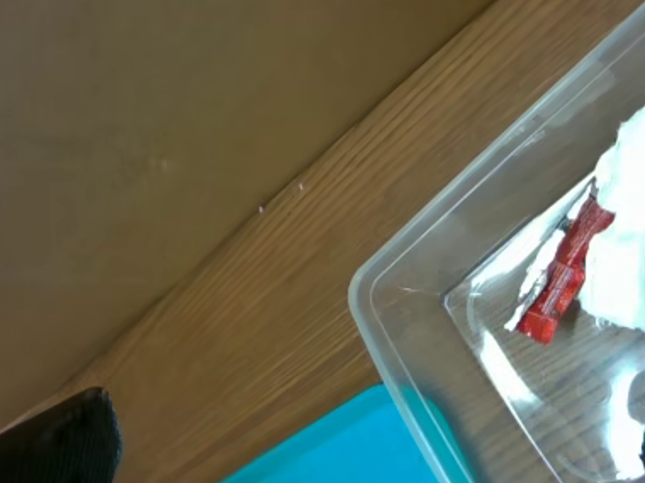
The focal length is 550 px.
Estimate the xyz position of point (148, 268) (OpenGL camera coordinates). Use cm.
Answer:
(-16.2, -2.5, -54.1)

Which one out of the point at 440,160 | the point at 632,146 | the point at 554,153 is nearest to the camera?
the point at 632,146

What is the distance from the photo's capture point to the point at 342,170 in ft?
1.554

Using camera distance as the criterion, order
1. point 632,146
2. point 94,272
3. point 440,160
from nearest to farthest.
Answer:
point 632,146 < point 440,160 < point 94,272

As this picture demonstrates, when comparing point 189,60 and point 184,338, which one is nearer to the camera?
point 189,60

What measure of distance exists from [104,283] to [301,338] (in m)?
0.198

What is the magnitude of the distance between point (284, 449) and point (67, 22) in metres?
0.341

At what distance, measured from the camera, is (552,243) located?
312mm

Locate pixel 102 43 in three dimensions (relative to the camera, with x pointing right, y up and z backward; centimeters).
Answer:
(-12.3, 11.3, -31.9)

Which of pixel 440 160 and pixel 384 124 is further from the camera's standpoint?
pixel 384 124

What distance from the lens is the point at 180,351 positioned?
572 millimetres

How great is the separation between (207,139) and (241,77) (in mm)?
63

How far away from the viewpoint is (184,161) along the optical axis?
17.03 inches

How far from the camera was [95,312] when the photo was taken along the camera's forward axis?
0.574 meters

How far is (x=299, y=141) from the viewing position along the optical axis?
1.525 ft

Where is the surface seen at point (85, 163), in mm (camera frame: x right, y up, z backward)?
(-162, 54, -395)

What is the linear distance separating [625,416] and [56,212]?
40.9cm

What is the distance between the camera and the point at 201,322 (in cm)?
56.0

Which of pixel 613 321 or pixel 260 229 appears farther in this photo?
pixel 260 229

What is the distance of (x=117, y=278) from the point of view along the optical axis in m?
0.538

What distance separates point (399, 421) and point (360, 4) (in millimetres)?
295

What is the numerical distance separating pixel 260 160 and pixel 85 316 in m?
0.254

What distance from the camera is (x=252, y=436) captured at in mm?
495
